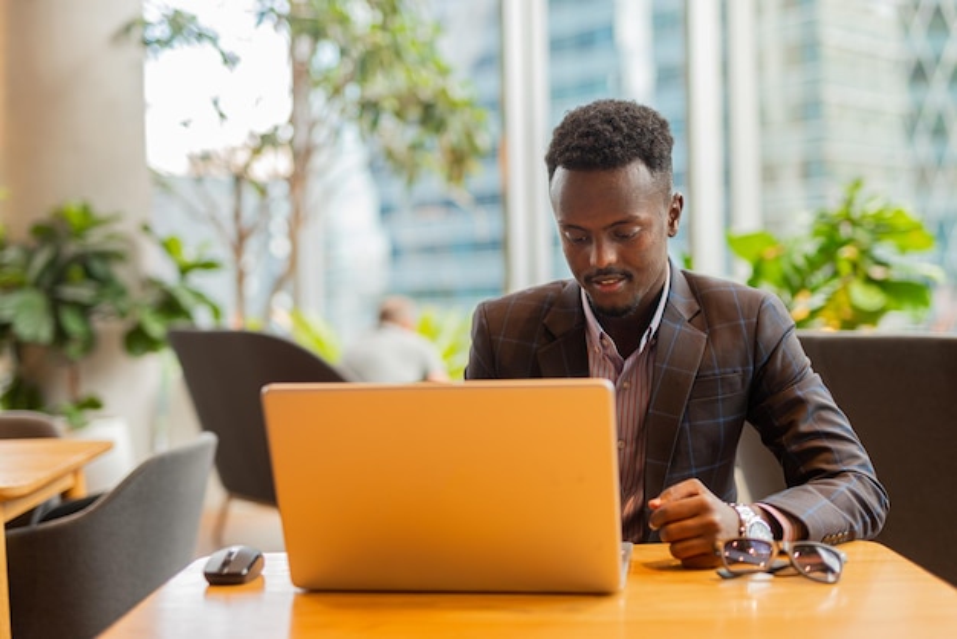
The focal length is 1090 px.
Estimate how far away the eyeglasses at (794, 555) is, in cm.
129.0
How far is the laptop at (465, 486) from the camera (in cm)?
116.0
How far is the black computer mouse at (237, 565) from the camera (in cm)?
135.3
